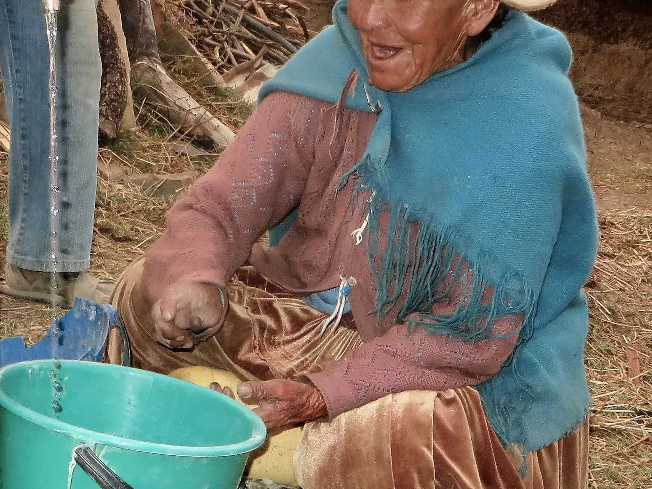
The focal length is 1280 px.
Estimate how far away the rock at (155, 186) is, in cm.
559.8
